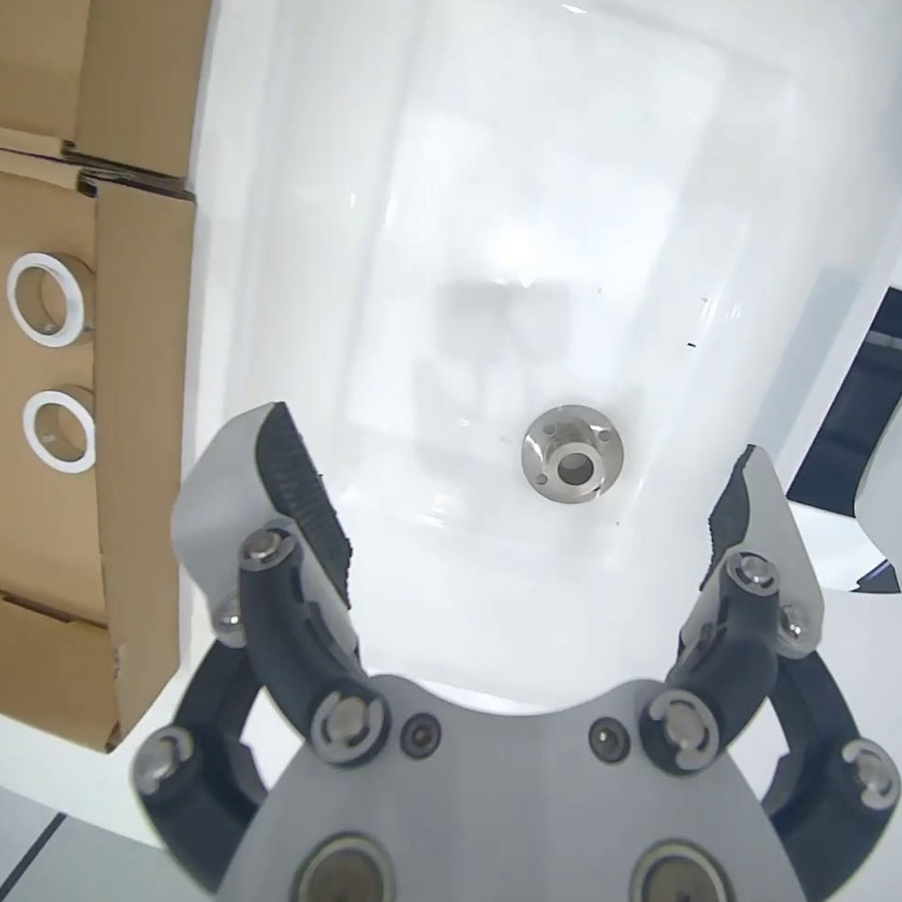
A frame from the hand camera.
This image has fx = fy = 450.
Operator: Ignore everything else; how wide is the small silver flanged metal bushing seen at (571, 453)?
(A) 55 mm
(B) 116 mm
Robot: A
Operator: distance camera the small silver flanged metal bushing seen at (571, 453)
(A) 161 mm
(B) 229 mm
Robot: B
